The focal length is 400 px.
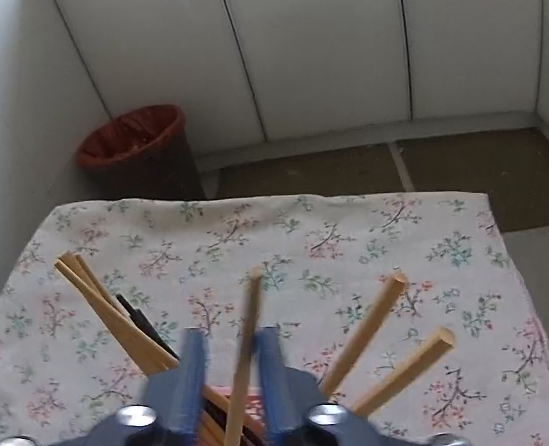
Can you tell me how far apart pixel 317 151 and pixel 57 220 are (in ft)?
2.478

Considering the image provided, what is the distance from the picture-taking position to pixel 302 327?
36.1 centimetres

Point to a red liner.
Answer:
(137, 148)

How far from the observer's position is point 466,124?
3.296ft

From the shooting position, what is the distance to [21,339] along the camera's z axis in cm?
39.1

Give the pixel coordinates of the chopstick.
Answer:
(243,366)

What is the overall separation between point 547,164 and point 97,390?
3.672ft

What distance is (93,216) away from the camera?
0.506m

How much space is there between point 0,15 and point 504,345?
94.4 cm

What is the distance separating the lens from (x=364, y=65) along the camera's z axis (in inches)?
34.97

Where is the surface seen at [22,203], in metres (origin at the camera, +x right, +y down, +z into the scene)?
(-0.465, -0.041, 0.628)

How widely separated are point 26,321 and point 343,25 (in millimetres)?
845

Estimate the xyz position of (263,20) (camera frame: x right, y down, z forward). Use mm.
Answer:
(-16, -458, 813)

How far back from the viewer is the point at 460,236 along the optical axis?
394 mm

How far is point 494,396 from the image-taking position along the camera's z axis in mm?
269

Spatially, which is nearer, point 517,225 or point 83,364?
point 83,364

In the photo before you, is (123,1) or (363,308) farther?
(123,1)

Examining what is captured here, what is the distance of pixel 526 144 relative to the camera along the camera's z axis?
0.958 metres

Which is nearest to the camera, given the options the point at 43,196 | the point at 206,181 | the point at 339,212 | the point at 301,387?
the point at 301,387
